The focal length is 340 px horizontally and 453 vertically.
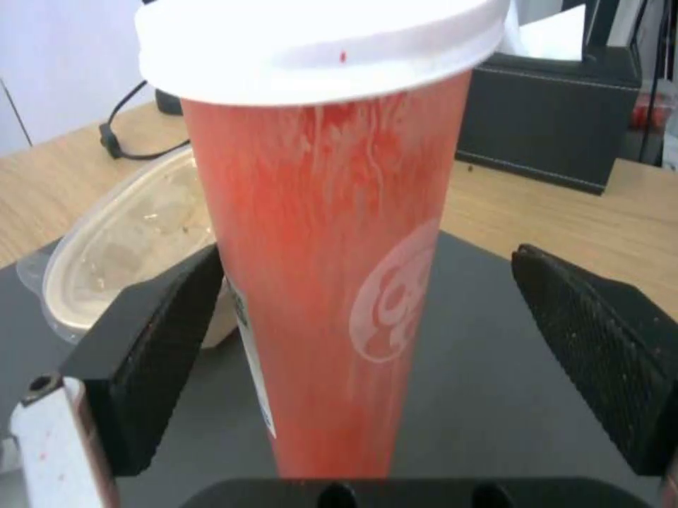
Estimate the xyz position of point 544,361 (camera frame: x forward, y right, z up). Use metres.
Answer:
(0.238, 0.143, -0.057)

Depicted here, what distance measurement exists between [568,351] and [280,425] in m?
0.092

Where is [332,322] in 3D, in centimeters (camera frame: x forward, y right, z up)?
(9.0, -0.2, -1.4)

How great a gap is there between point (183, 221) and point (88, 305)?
122 mm

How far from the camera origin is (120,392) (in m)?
0.071

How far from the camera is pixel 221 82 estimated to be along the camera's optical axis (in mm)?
62

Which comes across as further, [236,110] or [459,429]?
[459,429]

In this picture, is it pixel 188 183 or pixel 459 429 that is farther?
pixel 188 183

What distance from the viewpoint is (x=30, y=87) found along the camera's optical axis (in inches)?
33.20

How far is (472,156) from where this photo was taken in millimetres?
437

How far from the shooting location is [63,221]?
0.392m

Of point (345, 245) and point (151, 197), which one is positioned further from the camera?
point (151, 197)

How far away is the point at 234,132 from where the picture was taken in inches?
2.87

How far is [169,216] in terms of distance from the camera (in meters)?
0.302

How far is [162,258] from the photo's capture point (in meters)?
0.282

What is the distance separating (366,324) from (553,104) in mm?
378

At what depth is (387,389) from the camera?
0.118 meters

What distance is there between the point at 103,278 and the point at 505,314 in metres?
0.293

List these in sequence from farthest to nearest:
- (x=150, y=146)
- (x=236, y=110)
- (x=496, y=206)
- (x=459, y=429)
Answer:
1. (x=150, y=146)
2. (x=496, y=206)
3. (x=459, y=429)
4. (x=236, y=110)

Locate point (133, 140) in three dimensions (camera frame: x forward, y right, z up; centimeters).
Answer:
(54.6, -33.0, 13.6)

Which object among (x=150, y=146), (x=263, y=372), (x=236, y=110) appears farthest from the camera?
(x=150, y=146)

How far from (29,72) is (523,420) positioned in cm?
114.5

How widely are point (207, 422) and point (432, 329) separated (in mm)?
166
